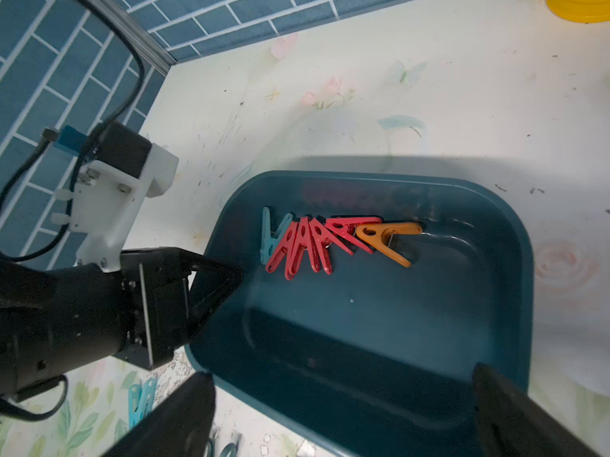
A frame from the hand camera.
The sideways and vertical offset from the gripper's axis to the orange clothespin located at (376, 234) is 3.4 centimetres to the right and 2.5 centimetres down.
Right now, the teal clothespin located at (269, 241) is 19.2 centimetres from the gripper tips.
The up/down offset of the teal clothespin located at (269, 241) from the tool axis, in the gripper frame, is 4.7 centimetres down.
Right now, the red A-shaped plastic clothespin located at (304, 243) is 17.6 centimetres from the gripper tips.
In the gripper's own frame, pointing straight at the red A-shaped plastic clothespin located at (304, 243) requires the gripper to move down.
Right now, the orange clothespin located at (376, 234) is 15.2 centimetres from the gripper tips.
